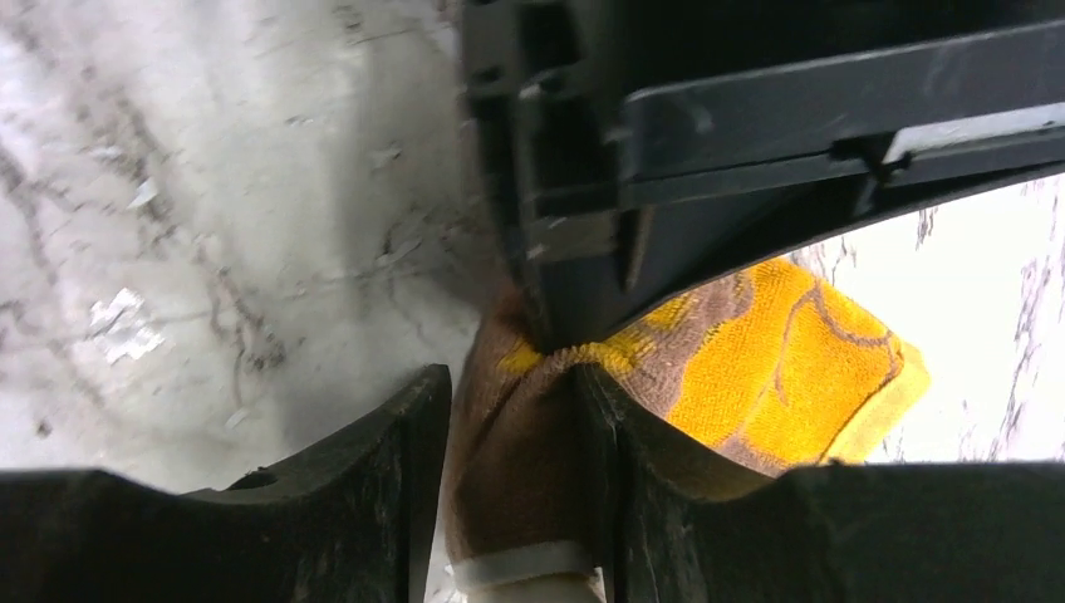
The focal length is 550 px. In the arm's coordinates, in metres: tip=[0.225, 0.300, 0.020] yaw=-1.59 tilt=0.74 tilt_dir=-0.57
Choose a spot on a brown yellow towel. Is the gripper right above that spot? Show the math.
Brown yellow towel: pixel (760, 361)
Where the gripper would land: (511, 372)
Error right in the picture ≈ 0.086 m
Error up in the picture ≈ -0.008 m (measured parallel to the ground, though from here the point appears above the landing spot)
Picture right, in the arm's axes = (cos(yaw), sin(yaw)) = (cos(-1.59), sin(-1.59)) = (-0.019, -1.000)
Picture up, in the arm's axes = (-sin(yaw), cos(yaw)) = (1.000, -0.019)
Move = error right · picture right + error up · picture up = 0.086 · (-0.019, -1.000) + (-0.008) · (1.000, -0.019) = (-0.010, -0.086) m
New position = tip + move = (0.225, 0.300) + (-0.010, -0.086) = (0.215, 0.214) m
Distance to move = √((-0.010)² + (-0.086)²) = 0.087 m
Lined up (within 0.02 m)? 0.087 ≥ 0.02, so no
